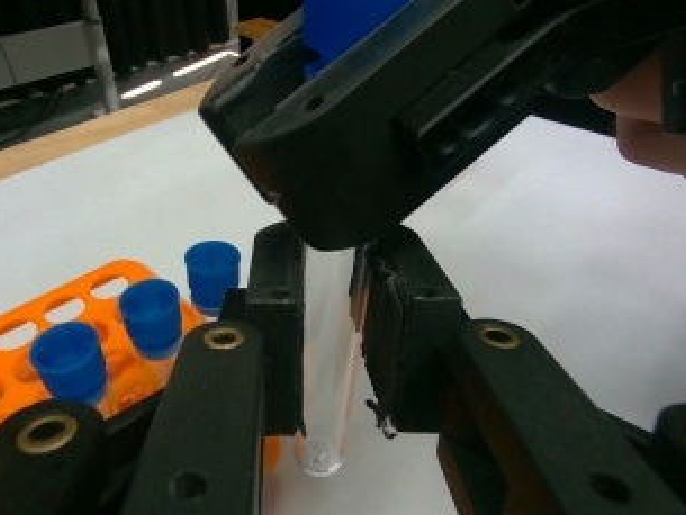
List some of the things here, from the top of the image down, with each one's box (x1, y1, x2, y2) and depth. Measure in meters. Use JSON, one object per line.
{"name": "blue tube cap", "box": [184, 241, 241, 317], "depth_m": 0.143}
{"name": "blue tube cap", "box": [119, 279, 182, 360], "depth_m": 0.132}
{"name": "blue tube cap", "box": [29, 322, 108, 405], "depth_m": 0.117}

